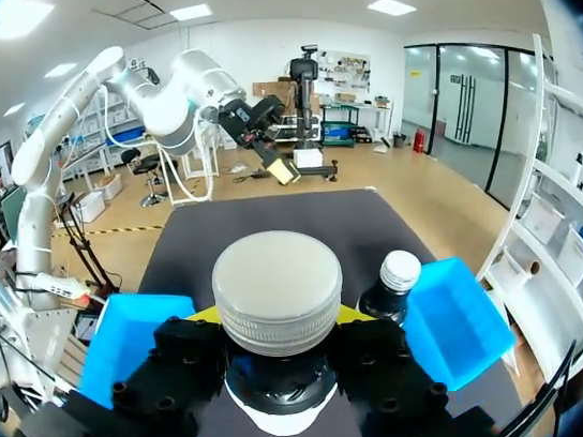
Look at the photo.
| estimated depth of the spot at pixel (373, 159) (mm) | 3324 |
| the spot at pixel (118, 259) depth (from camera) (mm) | 1468 |
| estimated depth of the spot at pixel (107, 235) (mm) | 1731 |
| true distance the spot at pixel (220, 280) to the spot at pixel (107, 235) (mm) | 2471 |
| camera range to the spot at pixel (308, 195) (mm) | 722 |
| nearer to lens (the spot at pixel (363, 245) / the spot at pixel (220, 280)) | spot at pixel (220, 280) |
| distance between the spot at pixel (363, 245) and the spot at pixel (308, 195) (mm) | 271 |
